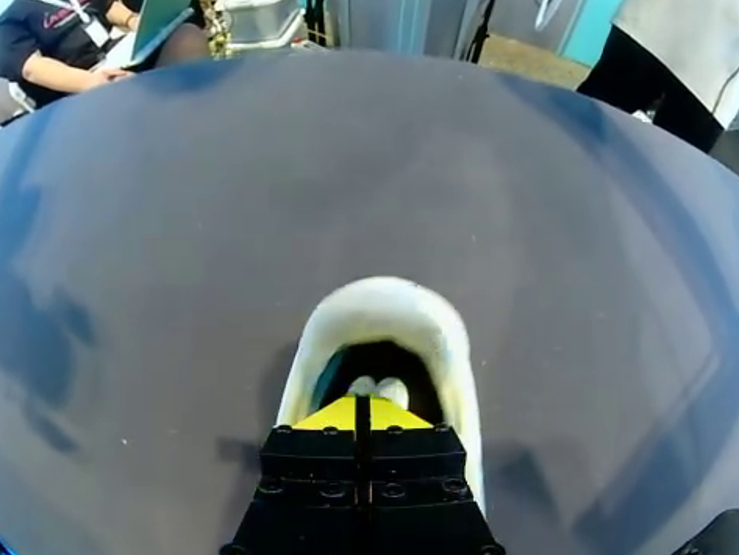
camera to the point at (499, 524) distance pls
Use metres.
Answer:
Maybe 0.156 metres.
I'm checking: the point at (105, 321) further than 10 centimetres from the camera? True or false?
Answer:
True
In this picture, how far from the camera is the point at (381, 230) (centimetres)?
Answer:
It's 22.4 centimetres away.
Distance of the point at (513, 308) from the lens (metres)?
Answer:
It's about 0.207 metres away.
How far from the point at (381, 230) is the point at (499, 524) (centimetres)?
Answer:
Straight line: 21.6 centimetres.
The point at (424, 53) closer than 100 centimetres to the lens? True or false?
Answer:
True
